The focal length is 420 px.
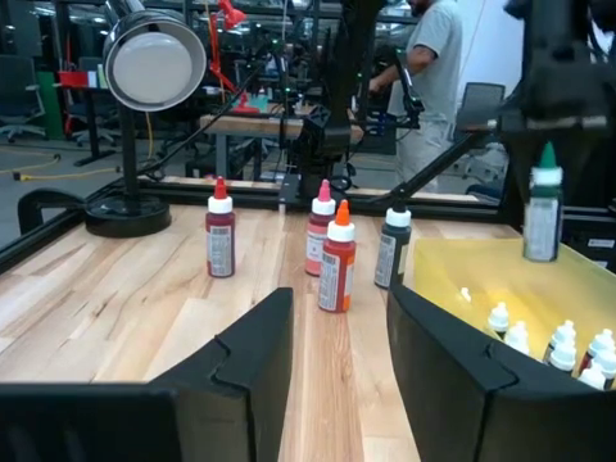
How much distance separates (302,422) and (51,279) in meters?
0.351

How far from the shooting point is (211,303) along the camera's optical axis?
0.448 m

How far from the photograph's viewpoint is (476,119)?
0.437 m

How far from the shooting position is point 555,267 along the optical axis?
49.7cm

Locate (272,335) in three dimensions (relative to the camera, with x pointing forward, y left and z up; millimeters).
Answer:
(77, 7, -19)

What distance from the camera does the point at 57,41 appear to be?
3693 millimetres

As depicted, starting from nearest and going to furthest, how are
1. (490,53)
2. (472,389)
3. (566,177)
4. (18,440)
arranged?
(18,440) → (472,389) → (566,177) → (490,53)

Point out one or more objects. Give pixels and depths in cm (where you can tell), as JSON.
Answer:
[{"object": "green food coloring bottle", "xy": [543, 222], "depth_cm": 42.5}, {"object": "person", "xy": [431, 64]}]

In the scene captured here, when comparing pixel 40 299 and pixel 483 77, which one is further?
pixel 483 77

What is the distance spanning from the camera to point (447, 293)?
0.395 m

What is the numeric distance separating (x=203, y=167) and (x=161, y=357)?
1.915 m

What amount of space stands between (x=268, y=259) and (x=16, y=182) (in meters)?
3.502

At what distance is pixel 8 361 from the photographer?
34.2 centimetres

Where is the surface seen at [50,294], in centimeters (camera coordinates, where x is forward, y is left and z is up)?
(44.3, 27.8, -6.9)

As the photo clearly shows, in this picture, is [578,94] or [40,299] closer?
[578,94]

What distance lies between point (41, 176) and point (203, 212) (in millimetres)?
3144

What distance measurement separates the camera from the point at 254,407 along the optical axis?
6.2cm

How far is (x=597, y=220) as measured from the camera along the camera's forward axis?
77.0 centimetres
